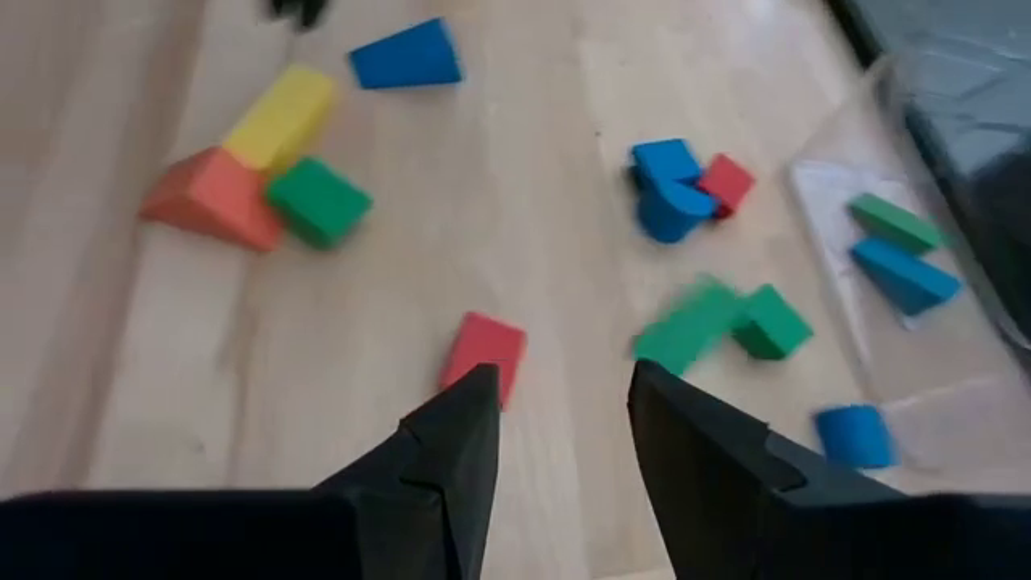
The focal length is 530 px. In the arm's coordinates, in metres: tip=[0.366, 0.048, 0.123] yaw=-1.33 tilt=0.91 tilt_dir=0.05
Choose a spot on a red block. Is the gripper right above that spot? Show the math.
Red block: at (482, 350)
Where the gripper would land: (469, 491)
Error right in the image: about -0.001 m
Error up in the image: about 0.055 m
Image right, in the arm's axes = (cos(yaw), sin(yaw)) = (cos(-1.33), sin(-1.33)) = (0.238, -0.971)
Image up, in the arm's axes = (-sin(yaw), cos(yaw)) = (0.971, 0.238)
Move = error right * image right + error up * image up = -0.001 * (0.238, -0.971) + 0.055 * (0.971, 0.238) = (0.053, 0.014) m
Goal = tip + move = (0.366, 0.048) + (0.053, 0.014) = (0.419, 0.062) m
Distance to move = sqrt(0.053^2 + 0.014^2) = 0.055 m
Lined up (within 0.02 m)? 0.055 >= 0.02, so no
